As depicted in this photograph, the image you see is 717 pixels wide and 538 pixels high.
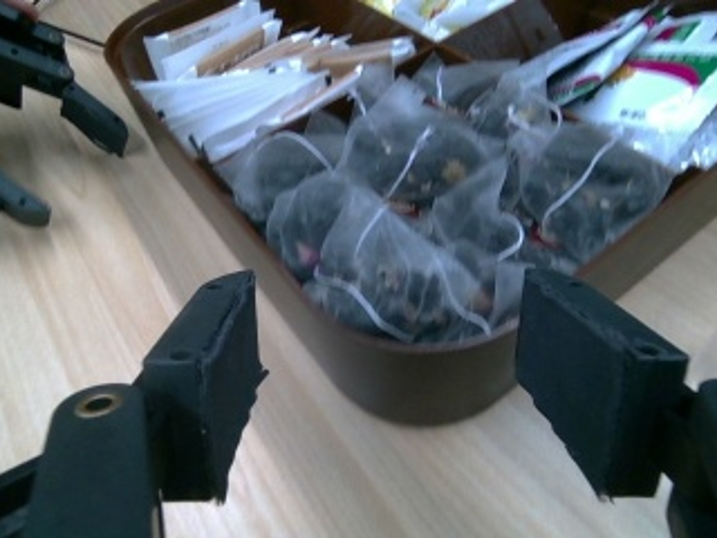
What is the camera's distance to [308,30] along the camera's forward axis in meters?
0.291

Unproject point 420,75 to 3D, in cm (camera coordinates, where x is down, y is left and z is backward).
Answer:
(-8.3, -2.6, -21.0)

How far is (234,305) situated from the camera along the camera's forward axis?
0.276 feet

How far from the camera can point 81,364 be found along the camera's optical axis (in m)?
0.203

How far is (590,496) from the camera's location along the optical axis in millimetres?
158

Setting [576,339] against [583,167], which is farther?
[583,167]

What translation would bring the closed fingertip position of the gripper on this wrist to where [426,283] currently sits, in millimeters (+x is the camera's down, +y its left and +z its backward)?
(-4, -14, -32)

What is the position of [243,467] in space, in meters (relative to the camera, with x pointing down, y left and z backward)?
(0.071, 0.041, -0.172)

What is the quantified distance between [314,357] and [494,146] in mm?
102

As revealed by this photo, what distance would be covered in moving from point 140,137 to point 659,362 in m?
0.297

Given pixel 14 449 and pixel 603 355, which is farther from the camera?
pixel 14 449

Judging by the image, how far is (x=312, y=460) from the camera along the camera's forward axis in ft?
0.562

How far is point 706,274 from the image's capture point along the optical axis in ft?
0.660

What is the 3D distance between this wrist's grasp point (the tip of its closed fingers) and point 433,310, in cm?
3.3

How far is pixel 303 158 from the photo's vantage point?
183mm

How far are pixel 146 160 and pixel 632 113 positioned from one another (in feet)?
0.806

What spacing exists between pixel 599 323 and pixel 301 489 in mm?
126

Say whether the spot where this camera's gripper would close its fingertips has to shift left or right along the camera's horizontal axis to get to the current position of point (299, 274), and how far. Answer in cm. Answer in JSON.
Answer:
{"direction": "left", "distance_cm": 2.6}

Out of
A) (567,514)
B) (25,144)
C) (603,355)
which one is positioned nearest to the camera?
(603,355)

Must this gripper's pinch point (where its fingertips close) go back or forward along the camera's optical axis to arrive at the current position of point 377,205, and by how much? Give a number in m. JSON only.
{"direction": "forward", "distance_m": 0.052}

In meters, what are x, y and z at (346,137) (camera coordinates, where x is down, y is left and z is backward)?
(-0.052, 0.005, -0.193)

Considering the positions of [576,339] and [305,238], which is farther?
[305,238]

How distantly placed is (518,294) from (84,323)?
187mm

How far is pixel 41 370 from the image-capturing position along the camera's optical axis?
203mm

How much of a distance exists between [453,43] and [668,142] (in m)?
0.102

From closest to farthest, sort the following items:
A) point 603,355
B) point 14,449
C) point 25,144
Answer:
point 603,355 → point 14,449 → point 25,144

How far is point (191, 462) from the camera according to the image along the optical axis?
0.069m
